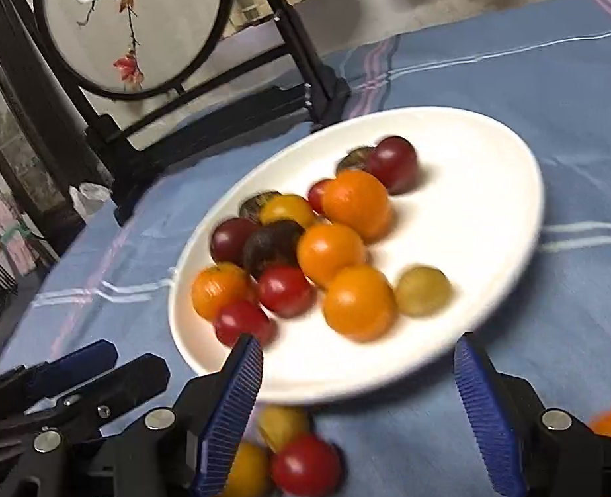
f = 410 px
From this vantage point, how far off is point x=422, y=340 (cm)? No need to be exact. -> ~19 cm
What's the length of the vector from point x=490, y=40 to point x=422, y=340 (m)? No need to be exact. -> ~0.43 m
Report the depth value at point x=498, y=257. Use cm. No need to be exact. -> ~19 cm
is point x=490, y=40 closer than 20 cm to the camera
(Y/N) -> N
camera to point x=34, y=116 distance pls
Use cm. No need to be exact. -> ~129 cm
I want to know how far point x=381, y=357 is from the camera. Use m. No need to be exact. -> ~0.20 m
